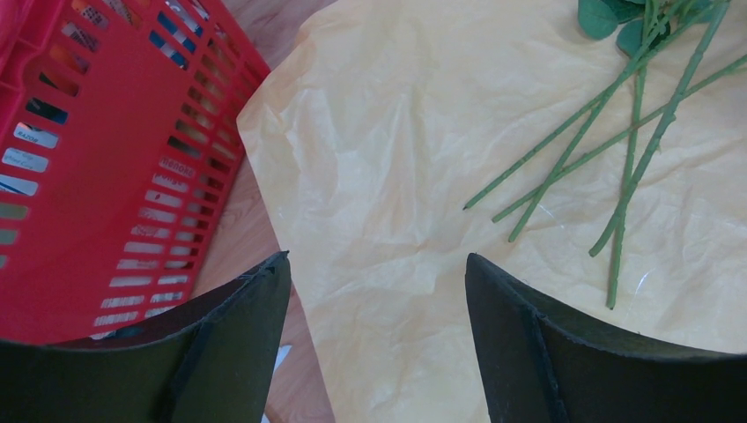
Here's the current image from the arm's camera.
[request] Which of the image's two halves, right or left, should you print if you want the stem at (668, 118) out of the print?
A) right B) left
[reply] B)
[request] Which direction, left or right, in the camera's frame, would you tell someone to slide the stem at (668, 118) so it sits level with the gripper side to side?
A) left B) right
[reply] A)
